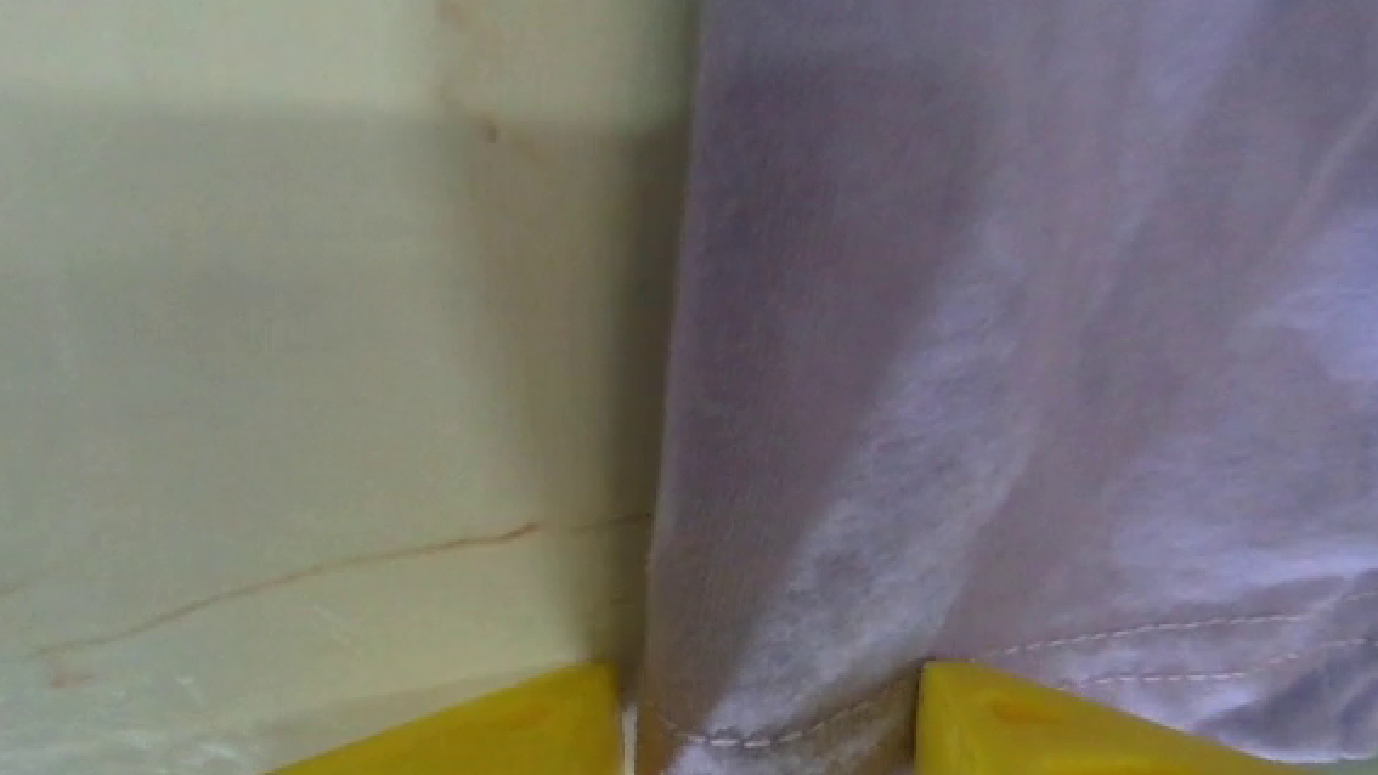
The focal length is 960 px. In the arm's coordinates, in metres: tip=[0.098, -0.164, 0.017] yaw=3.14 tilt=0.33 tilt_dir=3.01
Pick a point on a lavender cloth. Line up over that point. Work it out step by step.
Lavender cloth: pixel (1099, 368)
Spot straight below the gripper: (768, 711)
Offset right in the image: about 0.034 m
Offset up in the image: about 0.031 m
Image right, in the arm's axes = (cos(yaw), sin(yaw)) = (cos(3.14), sin(3.14)) = (-1.000, 0.002)
Image up, in the arm's axes = (-sin(yaw), cos(yaw)) = (-0.002, -1.000)
Move = offset right * image right + offset up * image up = 0.034 * (-1.000, 0.002) + 0.031 * (-0.002, -1.000) = (-0.034, -0.031) m
Target = tip + move = (0.098, -0.164) + (-0.034, -0.031) = (0.064, -0.195) m
Length of the move = sqrt((-0.034)^2 + (-0.031)^2) = 0.046 m
Lined up before moving (within 0.02 m)? 0.046 >= 0.02, so no
